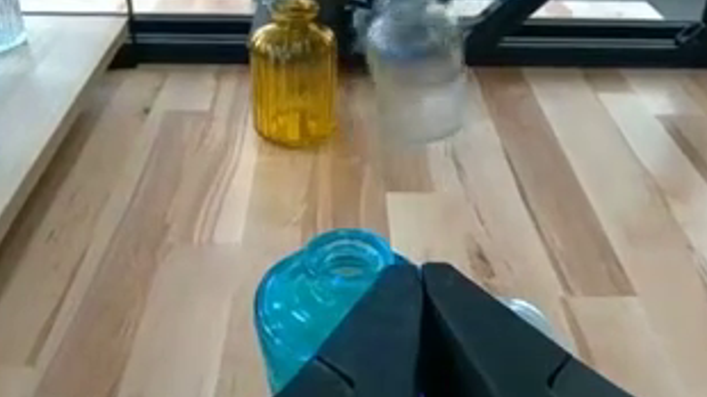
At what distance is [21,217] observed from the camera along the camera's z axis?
457 mm

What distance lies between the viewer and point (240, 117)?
22.52 inches

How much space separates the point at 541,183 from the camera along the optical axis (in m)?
0.501

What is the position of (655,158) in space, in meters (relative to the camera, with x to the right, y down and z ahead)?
(0.218, -0.029, 0.530)

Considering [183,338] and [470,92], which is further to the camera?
[470,92]

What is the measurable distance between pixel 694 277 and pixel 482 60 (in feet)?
0.991

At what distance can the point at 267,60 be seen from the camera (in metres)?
0.515

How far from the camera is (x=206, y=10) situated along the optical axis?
716 millimetres

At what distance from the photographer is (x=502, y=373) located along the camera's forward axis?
71 mm

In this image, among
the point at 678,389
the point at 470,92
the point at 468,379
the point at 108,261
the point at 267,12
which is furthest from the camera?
the point at 267,12

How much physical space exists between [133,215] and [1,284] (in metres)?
0.087

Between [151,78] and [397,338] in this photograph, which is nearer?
[397,338]

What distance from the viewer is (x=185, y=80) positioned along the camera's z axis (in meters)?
0.621

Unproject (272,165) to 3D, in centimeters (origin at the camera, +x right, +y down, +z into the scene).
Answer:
(-5.6, -2.3, 51.5)

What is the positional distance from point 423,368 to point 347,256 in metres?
0.196

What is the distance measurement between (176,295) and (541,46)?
409 millimetres

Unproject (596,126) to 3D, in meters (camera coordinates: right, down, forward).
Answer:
(0.188, -0.056, 0.568)

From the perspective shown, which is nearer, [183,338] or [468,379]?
[468,379]

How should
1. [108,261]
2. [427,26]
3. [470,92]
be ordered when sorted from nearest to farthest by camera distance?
[108,261], [427,26], [470,92]

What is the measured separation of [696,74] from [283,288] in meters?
0.524

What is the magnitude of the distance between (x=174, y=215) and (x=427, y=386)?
0.393 metres

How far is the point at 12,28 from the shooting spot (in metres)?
0.557

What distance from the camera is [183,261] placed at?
0.424 metres
